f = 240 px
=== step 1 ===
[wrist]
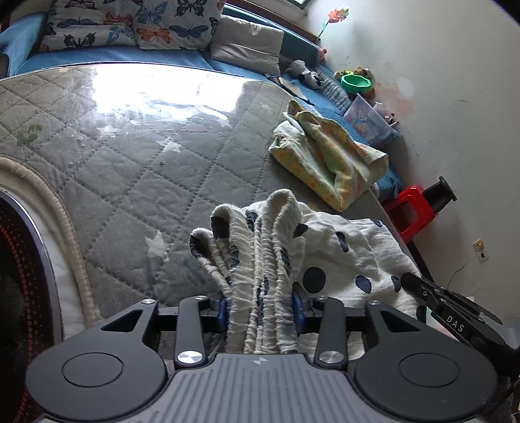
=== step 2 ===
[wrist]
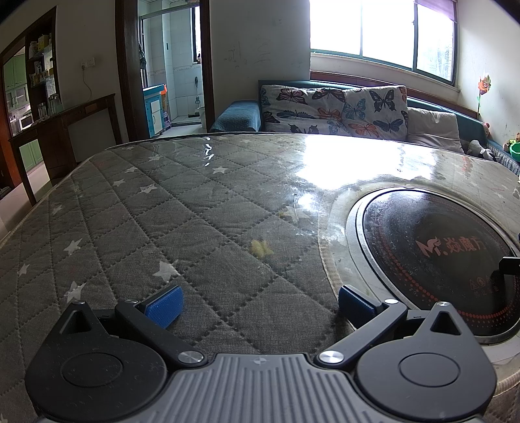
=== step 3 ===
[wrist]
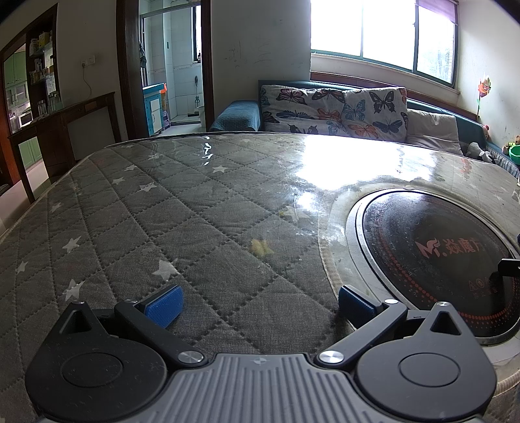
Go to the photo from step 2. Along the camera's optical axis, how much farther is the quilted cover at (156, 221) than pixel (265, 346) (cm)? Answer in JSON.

{"result_cm": 9.7}

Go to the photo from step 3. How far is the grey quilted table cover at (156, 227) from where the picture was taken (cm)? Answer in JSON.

{"result_cm": 21.5}

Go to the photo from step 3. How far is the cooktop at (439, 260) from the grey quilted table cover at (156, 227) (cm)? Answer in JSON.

{"result_cm": 27.0}

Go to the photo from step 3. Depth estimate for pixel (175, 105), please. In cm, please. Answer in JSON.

{"result_cm": 338.3}

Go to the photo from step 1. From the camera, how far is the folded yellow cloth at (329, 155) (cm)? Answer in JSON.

{"result_cm": 33.1}

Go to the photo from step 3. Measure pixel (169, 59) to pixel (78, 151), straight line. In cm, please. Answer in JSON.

{"result_cm": 242.6}

